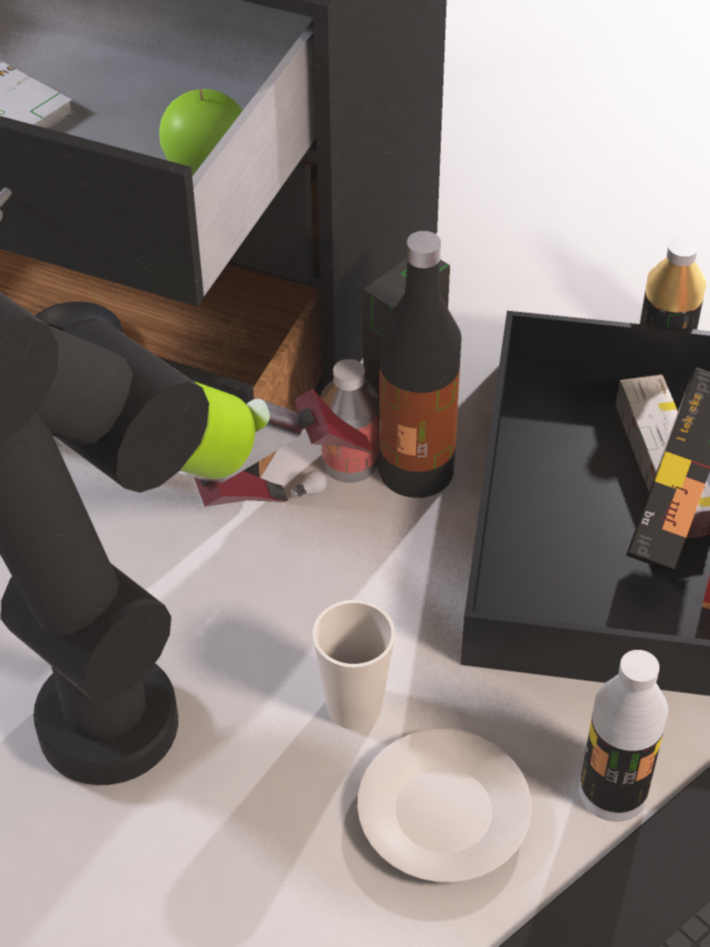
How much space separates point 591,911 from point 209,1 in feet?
2.869

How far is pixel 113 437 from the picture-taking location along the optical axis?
121.9 cm

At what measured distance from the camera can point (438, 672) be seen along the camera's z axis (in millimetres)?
1533

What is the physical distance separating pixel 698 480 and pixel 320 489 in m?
0.369

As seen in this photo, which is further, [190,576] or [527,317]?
[527,317]

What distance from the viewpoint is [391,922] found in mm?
1369

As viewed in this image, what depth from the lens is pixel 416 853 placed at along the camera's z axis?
1401 mm

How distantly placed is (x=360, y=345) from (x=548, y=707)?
1.554ft

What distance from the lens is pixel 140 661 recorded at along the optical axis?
1.373m

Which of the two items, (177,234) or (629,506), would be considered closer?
(177,234)

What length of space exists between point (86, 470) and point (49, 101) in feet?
1.226

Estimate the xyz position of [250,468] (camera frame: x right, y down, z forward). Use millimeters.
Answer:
(-103, -5, 1639)

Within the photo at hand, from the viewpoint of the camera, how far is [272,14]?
1525mm

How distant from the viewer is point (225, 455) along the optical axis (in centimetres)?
135.4

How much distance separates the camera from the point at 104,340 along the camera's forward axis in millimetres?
1257

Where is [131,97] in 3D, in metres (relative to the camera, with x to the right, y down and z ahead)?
(-0.210, -0.353, 1.573)

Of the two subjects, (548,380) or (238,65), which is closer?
(238,65)
